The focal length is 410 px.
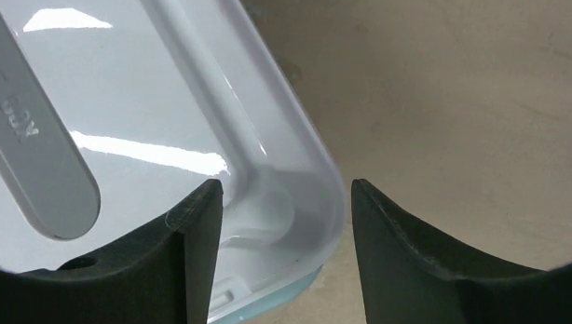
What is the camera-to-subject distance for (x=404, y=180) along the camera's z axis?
312mm

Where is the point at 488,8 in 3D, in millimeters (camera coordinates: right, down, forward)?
(148, -112, 286)

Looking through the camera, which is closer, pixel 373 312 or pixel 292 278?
pixel 373 312

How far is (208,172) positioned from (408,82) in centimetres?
19.6

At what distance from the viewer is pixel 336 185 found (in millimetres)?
156

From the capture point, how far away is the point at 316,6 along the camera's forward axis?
0.305m

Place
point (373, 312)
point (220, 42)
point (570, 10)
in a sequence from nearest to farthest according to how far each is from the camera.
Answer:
point (373, 312) < point (220, 42) < point (570, 10)

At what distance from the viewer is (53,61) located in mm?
170

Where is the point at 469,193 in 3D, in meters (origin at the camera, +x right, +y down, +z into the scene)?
(0.140, 0.024, 0.305)

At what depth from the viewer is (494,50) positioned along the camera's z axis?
290 mm

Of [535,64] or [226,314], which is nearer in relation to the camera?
[226,314]

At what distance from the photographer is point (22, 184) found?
0.178 m

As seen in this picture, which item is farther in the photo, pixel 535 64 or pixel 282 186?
pixel 535 64

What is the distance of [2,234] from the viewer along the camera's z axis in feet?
0.608

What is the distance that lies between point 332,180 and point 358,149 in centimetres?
16.4

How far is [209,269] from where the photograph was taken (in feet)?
0.398

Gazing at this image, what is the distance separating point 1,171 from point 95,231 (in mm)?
51

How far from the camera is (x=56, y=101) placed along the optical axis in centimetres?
17.1

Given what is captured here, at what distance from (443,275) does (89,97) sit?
0.158 meters

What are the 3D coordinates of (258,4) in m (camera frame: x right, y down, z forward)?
(-0.022, -0.123, 0.311)

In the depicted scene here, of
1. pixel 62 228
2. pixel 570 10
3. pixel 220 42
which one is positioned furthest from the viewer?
pixel 570 10

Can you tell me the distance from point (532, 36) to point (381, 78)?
0.111 meters
